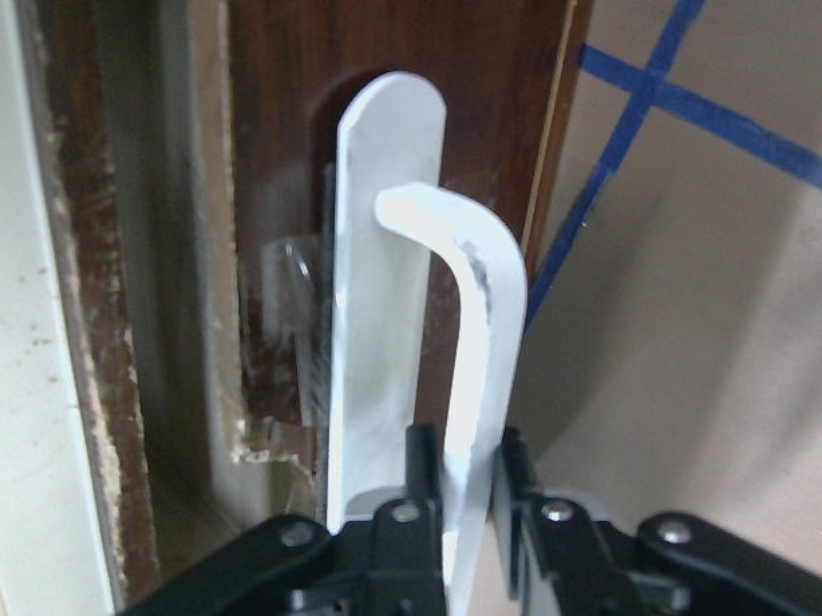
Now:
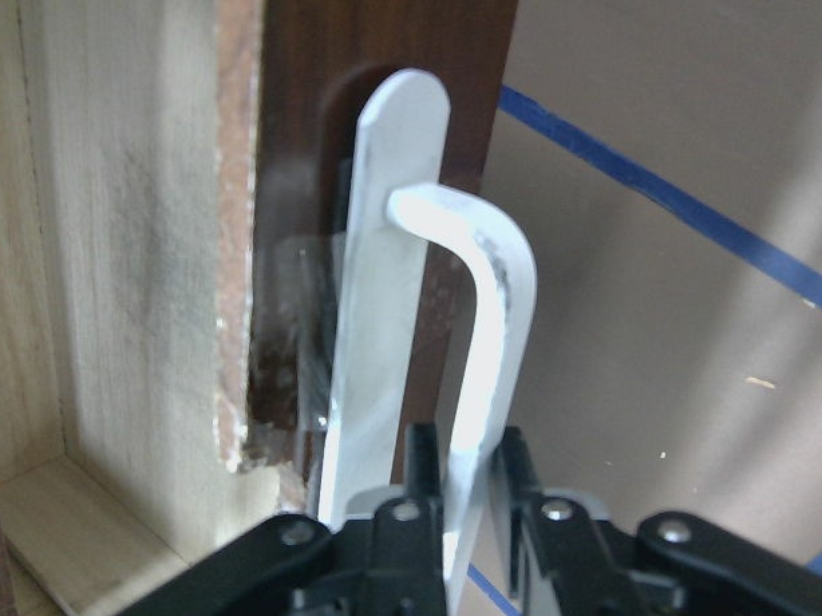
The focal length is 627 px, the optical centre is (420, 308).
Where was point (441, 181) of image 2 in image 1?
moved
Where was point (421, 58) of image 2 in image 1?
moved
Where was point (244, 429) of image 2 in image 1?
moved
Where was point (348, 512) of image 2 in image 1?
moved
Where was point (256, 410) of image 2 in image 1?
moved
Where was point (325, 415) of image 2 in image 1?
moved
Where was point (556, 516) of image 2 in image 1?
on the gripper
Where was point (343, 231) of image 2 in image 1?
moved
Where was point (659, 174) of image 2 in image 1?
out of view
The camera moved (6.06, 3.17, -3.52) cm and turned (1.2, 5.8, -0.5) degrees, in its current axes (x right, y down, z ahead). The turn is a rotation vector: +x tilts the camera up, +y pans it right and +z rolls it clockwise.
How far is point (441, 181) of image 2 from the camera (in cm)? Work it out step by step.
In image 1: it moved, so can't triangulate
Depth by eye ≈ 13.2 cm
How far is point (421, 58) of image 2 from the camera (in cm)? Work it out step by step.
In image 1: it moved, so can't triangulate
Depth by eye ≈ 11.6 cm
